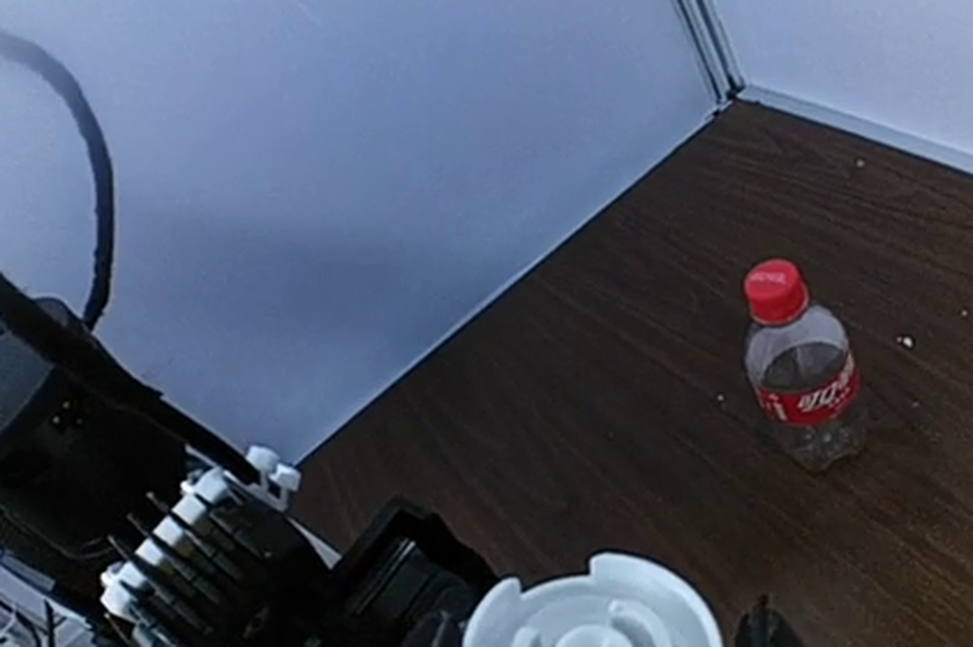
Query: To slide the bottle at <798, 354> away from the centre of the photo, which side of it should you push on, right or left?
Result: left
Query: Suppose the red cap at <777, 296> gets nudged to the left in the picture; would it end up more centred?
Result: yes
